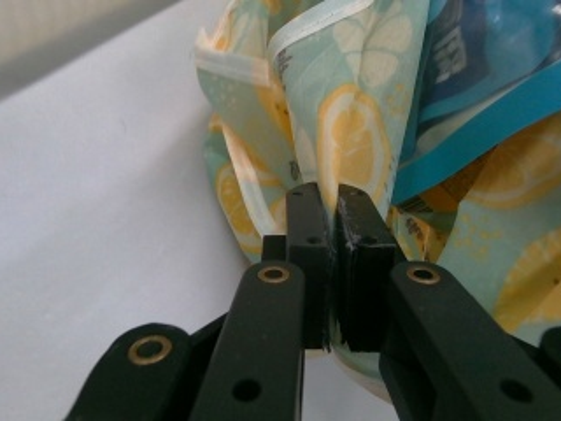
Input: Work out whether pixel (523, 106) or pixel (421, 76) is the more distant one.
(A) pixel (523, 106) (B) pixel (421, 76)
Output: B
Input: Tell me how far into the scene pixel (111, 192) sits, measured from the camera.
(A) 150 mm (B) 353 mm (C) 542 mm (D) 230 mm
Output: A
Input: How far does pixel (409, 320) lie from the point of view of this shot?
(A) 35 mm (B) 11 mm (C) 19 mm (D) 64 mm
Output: D
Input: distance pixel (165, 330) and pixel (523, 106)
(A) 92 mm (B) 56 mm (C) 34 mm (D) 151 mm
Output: A
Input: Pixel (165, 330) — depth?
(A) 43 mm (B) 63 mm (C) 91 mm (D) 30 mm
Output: B
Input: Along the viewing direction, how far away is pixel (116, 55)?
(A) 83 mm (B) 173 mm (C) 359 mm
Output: B
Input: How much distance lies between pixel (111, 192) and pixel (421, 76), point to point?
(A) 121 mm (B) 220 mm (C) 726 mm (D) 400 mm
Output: A
